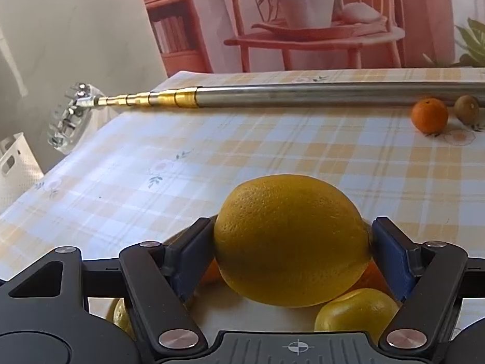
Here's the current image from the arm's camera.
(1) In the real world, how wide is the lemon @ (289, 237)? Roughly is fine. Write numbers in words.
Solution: Five centimetres.
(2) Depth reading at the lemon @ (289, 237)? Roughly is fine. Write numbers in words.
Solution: Twelve centimetres.
